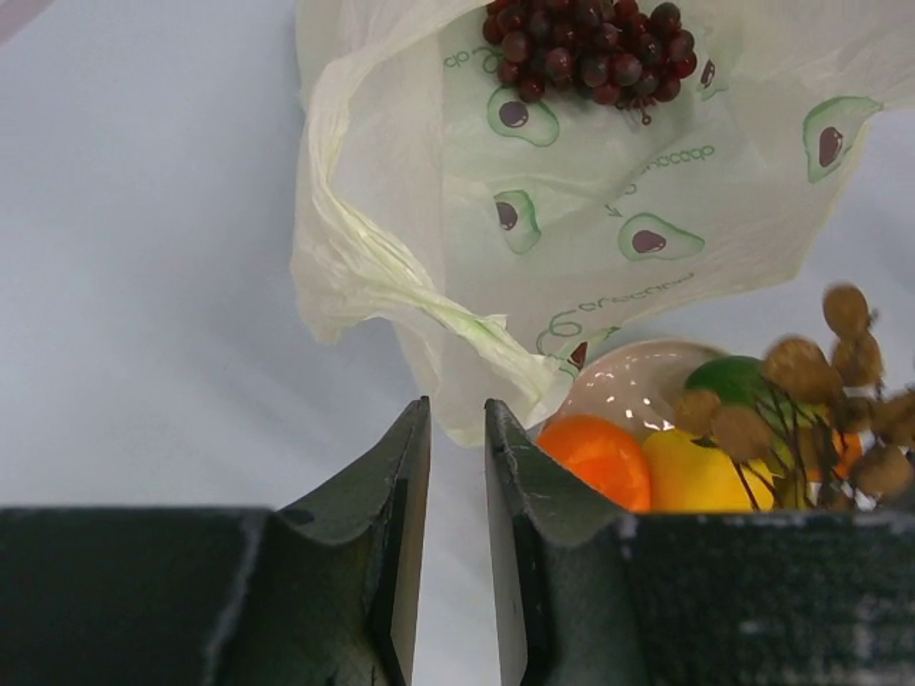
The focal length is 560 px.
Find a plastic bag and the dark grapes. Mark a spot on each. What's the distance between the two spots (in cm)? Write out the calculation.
Plastic bag: pixel (572, 186), depth ≈ 41.7 cm
Dark grapes: pixel (586, 50), depth ≈ 39.6 cm
Offset across the image ≈ 9.1 cm
Depth offset = 41.7 - 39.6 = 2.1 cm
Distance = √(offset across the image² + depth offset²) = √(9.1² + 2.1²) = 9.3 cm
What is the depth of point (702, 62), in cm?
42.0
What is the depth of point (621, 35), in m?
0.394
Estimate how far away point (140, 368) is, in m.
0.365
